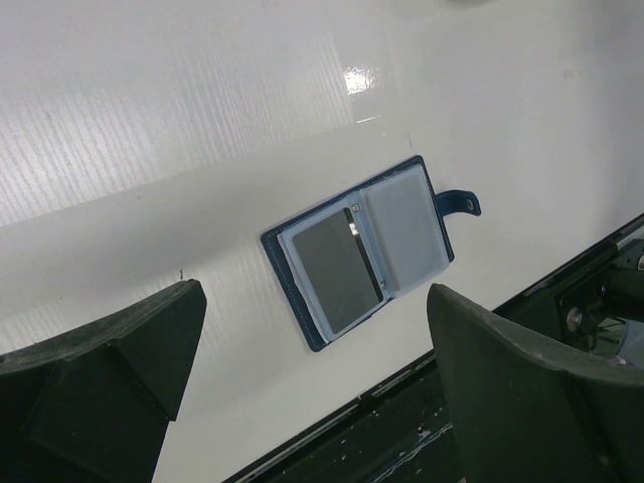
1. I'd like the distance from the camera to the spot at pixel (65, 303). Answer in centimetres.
Close to 22.8 cm.
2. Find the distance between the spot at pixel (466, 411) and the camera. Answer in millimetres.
108 mm, roughly.
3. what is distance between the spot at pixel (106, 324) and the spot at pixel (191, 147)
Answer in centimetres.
About 17.9 cm apart.
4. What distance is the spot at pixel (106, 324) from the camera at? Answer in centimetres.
Looks like 9.8 cm.
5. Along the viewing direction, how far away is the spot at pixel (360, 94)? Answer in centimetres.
Roughly 30.7 cm from the viewpoint.
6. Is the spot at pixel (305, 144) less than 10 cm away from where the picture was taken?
no
